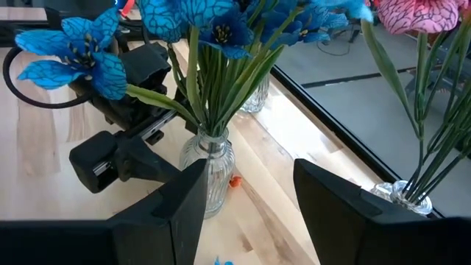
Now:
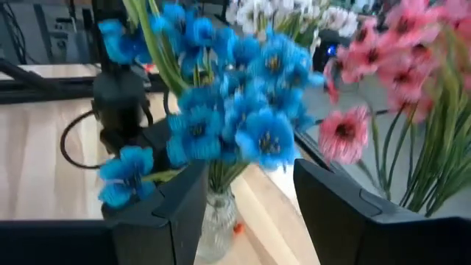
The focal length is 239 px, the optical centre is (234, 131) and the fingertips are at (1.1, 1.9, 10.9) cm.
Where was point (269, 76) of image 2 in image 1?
out of view
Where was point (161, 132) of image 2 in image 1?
[138, 63]
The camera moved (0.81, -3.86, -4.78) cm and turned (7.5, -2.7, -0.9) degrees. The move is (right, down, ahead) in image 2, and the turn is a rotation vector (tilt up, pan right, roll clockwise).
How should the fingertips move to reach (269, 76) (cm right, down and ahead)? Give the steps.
Match in image 1: out of view, so can't triangulate
Depth: about 15.2 cm
Right of the camera = (x - centre x) * depth / focal length = (269 - 234) * 15.2 / 239 = 2.2 cm
Down from the camera = (y - centre y) * depth / focal length = (76 - 131) * 15.2 / 239 = -3.5 cm
Offset = (right, down, depth) - fingertips = (2.2, -3.5, 15.2) - (1.1, 1.9, 10.9) = (1.1, -5.4, 4.3) cm
Would the fingertips close on that exact spot? no
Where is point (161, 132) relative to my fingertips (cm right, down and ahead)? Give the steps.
Match in image 1: (138, 63)
Lens distortion: small
With the camera's turn undone = (138, 63) rotated by (-7.5, 2.7, 0.9) degrees = (154, 95)
Disparity in y = 95 - 132 = -37 px
Pixels from centre = 95 - 131 = -36 px
Depth = (focal length * move down - pixels from centre * move ahead) / disparity = (239 * (-3.86) - (-36) * (-4.78)) / (-37) = (-922.54 - 172.08) / (-37) = -1094.62 / (-37) = 29.6 cm
Right of the camera = (x - centre x) * depth / focal length = (161 - 234) * 29.6 / 239 = -9.0 cm
Down from the camera = (y - centre y) * depth / focal length = (132 - 131) * 29.6 / 239 = 0.1 cm
Offset = (right, down, depth) - fingertips = (-9.0, 0.1, 29.6) - (1.1, 1.9, 10.9) = (-10.1, -1.8, 18.7) cm
Would the fingertips close on that exact spot? no
